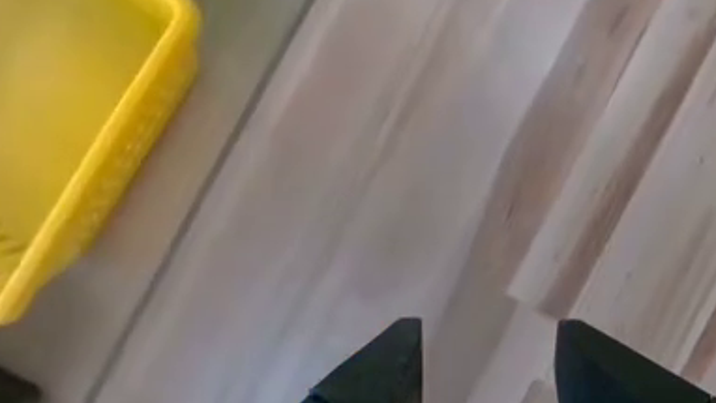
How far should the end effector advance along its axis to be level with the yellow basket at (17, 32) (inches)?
5.8 in forward.
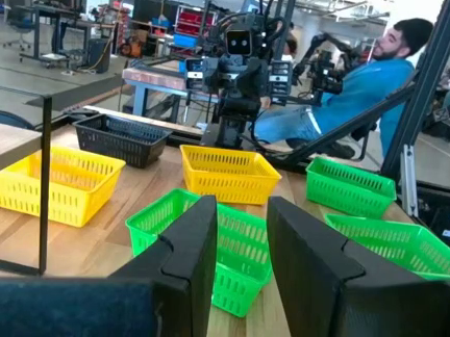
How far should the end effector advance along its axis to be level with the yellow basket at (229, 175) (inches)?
15.3 in forward.
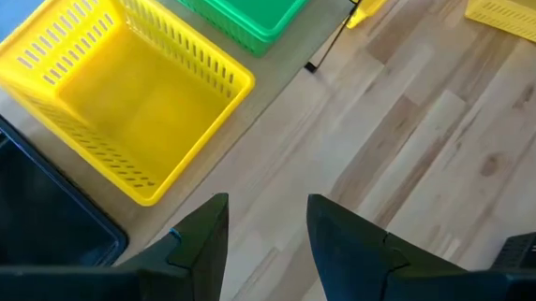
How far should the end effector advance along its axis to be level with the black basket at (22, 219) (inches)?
4.2 in forward.
